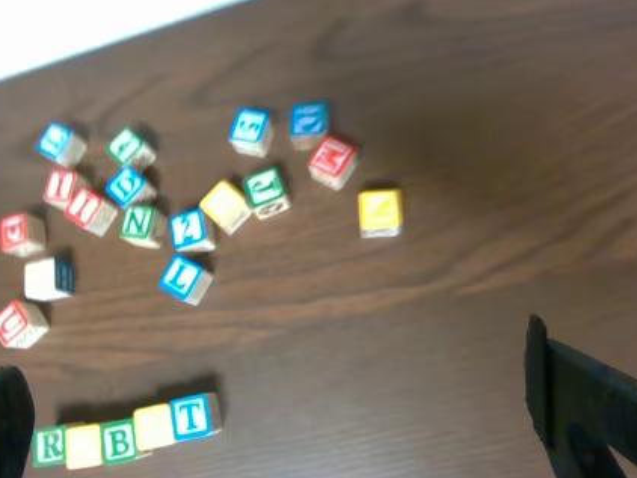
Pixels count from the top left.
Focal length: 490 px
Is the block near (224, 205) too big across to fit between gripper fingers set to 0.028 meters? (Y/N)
Y
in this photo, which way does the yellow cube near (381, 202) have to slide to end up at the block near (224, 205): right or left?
left
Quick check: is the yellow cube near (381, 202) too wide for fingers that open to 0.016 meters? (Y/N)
Y
